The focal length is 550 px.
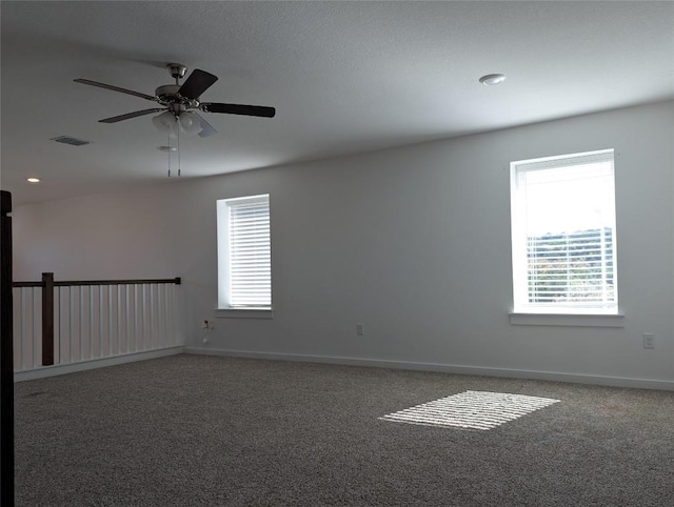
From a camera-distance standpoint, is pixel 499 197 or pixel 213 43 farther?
pixel 499 197

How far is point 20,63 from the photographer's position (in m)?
3.41

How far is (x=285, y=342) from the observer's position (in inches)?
260

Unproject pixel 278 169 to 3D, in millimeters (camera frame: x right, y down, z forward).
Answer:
(-720, -1032, 6727)

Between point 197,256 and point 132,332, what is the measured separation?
1.29m

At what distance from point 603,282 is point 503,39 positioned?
2.57 m

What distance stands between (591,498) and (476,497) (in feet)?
1.62

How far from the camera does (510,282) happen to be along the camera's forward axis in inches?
203

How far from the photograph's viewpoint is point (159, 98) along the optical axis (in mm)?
3471

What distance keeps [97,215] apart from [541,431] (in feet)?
24.2

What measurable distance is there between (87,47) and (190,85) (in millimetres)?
634

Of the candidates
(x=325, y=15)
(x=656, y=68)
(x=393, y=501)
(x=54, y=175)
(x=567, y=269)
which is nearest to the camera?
(x=393, y=501)

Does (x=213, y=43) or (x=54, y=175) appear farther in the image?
(x=54, y=175)

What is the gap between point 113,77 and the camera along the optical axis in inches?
145

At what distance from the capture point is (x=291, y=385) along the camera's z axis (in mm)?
4953

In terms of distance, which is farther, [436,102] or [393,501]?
[436,102]

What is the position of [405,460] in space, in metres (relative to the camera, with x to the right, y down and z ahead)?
(0.37, 1.10, 2.90)

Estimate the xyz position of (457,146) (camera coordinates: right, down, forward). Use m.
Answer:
(1.21, -1.07, 5.47)

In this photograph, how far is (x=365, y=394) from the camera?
450 centimetres

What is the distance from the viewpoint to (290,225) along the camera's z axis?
6609 millimetres

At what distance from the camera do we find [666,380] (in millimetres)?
4445

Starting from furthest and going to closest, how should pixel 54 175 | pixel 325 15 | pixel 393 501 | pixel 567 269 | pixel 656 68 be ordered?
pixel 54 175
pixel 567 269
pixel 656 68
pixel 325 15
pixel 393 501

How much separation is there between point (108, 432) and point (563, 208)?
4.18m
